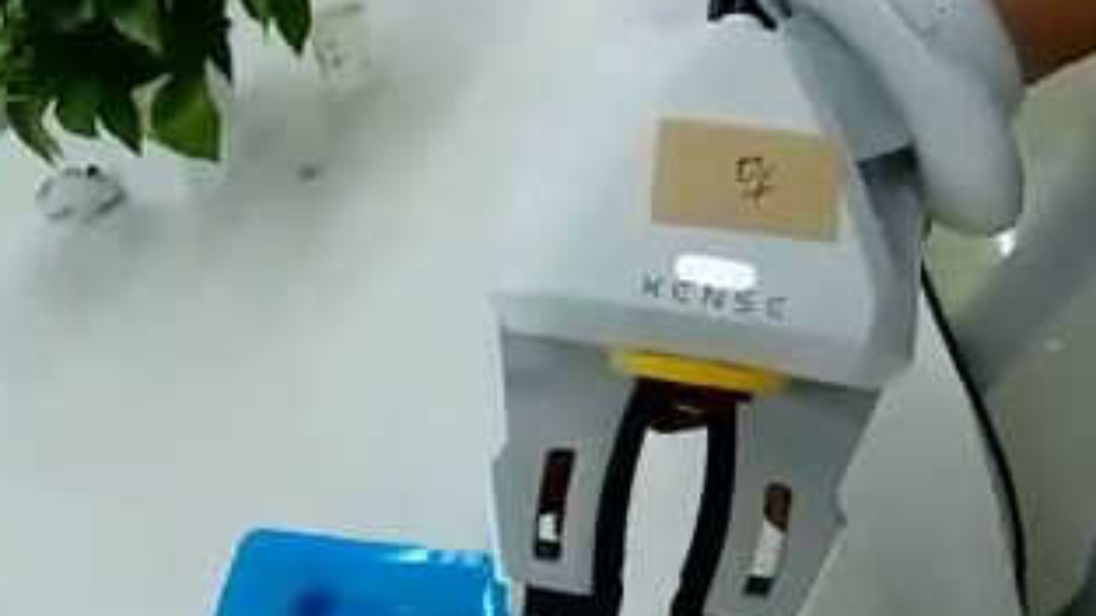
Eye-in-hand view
To get to the tan sticker, must the potted plant move right or left in the picture?
right
Camera-relative depth: does the tan sticker move closer or farther to get to the potted plant?
farther
To get to the potted plant, what vertical direction in the photo does the tan sticker need to move in?
up
